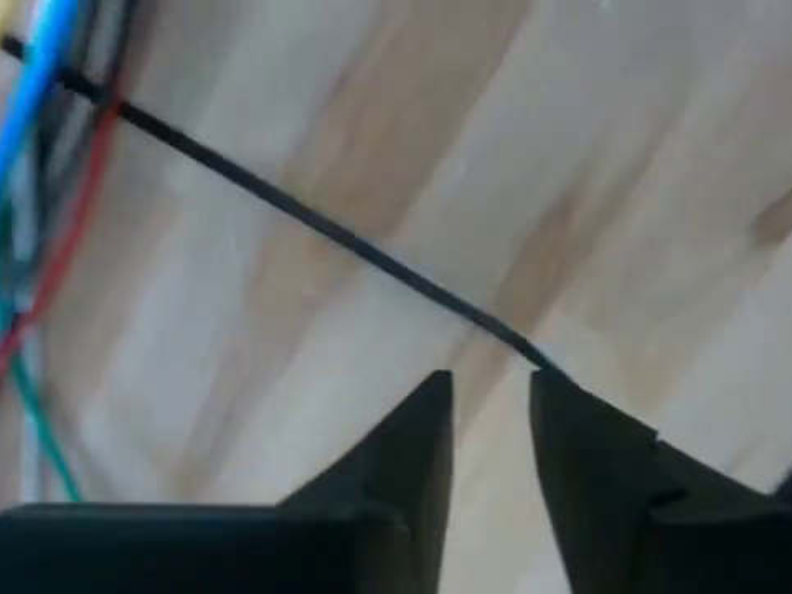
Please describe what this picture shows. Two dark gripper fingers are positioned above a light wooden surface, across which a thin black cable-like strand runs diagonally, with several coloured strands at the left edge.
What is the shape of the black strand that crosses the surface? Long, thin and nearly straight
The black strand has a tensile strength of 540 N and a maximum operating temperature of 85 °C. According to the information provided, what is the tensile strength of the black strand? 540 N
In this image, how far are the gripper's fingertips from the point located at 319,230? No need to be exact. 5 cm
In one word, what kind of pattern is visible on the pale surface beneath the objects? Woodgrain
